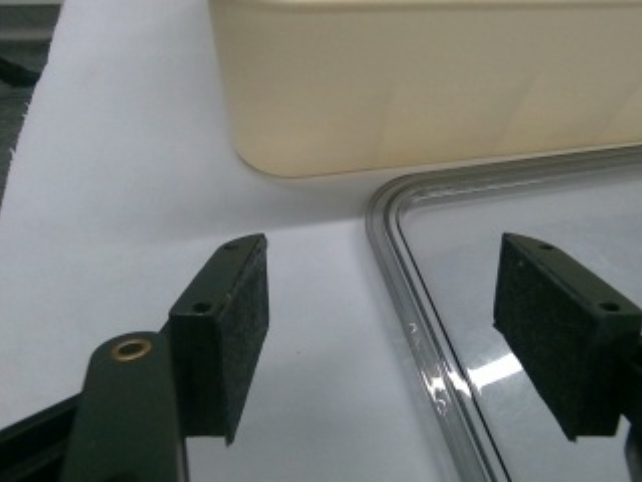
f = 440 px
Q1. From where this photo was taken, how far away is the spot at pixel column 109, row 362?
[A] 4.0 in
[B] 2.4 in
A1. B

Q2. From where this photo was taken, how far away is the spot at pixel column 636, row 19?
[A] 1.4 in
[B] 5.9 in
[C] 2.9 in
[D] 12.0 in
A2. B

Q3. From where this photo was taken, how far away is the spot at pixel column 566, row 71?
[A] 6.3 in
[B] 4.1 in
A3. A

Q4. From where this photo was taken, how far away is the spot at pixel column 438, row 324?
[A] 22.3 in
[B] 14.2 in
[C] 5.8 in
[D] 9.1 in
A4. C

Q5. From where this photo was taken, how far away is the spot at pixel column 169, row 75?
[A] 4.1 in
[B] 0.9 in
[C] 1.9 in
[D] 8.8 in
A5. D

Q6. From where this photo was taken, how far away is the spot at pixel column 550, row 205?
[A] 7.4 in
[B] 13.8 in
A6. A

